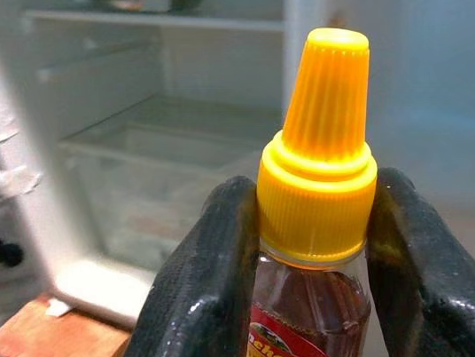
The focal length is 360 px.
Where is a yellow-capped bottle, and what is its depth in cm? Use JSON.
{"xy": [317, 176], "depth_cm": 7.2}
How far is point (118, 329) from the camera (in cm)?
57.3
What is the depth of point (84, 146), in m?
0.52
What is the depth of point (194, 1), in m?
0.44
